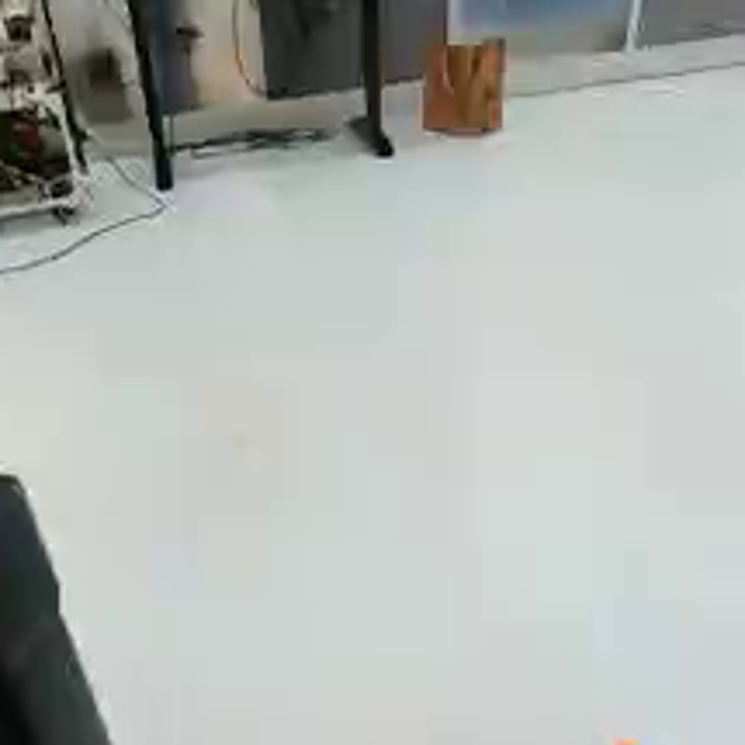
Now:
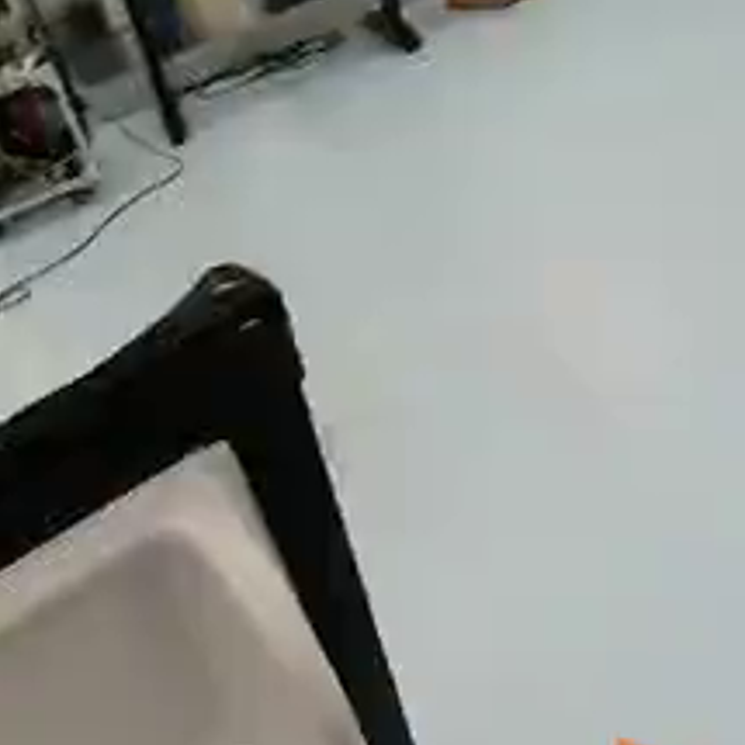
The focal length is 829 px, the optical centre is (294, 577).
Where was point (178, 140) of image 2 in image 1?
[165, 186]
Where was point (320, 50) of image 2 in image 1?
[306, 138]
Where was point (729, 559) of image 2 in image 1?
[539, 579]
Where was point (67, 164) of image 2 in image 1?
[57, 184]
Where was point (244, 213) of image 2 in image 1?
[209, 259]
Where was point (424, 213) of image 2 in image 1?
[362, 282]
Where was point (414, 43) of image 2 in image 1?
[387, 151]
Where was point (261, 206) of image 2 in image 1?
[226, 257]
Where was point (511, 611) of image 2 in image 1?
[356, 594]
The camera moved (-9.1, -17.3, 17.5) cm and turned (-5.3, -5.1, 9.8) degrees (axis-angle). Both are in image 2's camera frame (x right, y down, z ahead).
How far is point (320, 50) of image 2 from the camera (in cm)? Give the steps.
In image 1: (306, 138)
Lens distortion: small
Without the rotation = (306, 138) rotated by (5.3, 5.1, -9.8) degrees = (296, 32)
Disparity in x = 296 - 320 = -24 px
Pixels from centre = 296 - 294 = 2 px
Depth = (focal length * move right - pixels from centre * move ahead) / disparity = (829 * (-9.1) - 2 * 17.5) / (-24) = (-7543.9 - 35) / (-24) = -7578.9 / (-24) = 315.8 cm
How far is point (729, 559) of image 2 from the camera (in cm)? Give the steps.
In image 1: (539, 579)
Lens distortion: small
Without the rotation = (539, 579) rotated by (5.3, 5.1, -9.8) degrees = (613, 451)
Disparity in x = 613 - 729 = -116 px
Pixels from centre = 613 - 294 = 319 px
Depth = (focal length * move right - pixels from centre * move ahead) / disparity = (829 * (-9.1) - 319 * 17.5) / (-116) = (-7543.9 - 5582.5) / (-116) = -13126.4 / (-116) = 113.2 cm
